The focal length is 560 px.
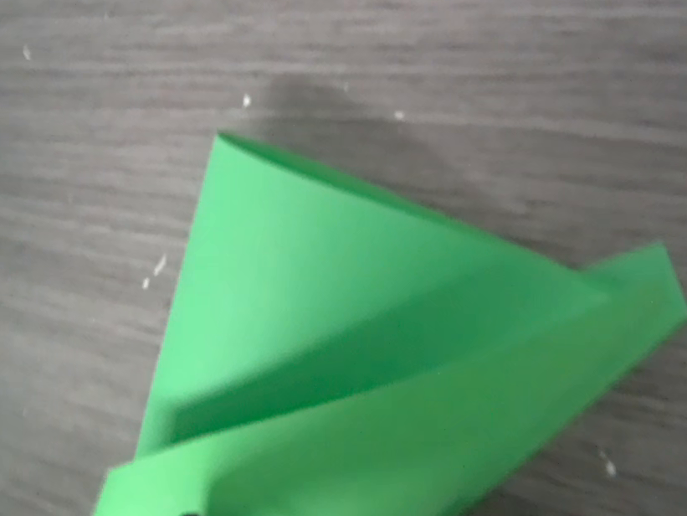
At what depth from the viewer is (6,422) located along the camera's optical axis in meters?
0.152

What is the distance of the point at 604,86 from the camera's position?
0.288ft

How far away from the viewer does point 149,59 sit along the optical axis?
125 mm

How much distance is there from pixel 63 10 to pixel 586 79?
0.391 ft

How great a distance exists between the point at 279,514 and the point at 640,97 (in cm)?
8.5

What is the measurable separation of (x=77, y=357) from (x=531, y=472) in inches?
4.17

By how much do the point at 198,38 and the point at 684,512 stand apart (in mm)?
121

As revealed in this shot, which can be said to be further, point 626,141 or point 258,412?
point 258,412

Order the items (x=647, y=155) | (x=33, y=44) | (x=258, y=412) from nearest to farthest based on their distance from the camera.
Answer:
(x=647, y=155), (x=258, y=412), (x=33, y=44)

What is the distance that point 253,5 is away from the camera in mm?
113

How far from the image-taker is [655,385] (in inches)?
3.46

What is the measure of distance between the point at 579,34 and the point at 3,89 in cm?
13.7

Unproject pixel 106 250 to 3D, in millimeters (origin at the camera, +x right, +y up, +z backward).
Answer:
(-55, 2, -133)

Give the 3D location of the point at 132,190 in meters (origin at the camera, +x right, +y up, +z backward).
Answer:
(-0.048, 0.015, -0.129)

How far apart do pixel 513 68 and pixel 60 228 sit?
11.0 centimetres

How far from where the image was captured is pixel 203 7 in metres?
0.118

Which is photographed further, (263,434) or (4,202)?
(4,202)

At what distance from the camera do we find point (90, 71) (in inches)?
5.20

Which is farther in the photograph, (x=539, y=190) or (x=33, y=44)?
(x=33, y=44)

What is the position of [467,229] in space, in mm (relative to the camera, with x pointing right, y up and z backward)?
(21, 5, -95)

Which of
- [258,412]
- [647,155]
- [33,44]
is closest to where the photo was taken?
[647,155]

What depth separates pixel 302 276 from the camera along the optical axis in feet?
0.338

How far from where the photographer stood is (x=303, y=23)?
0.109 meters
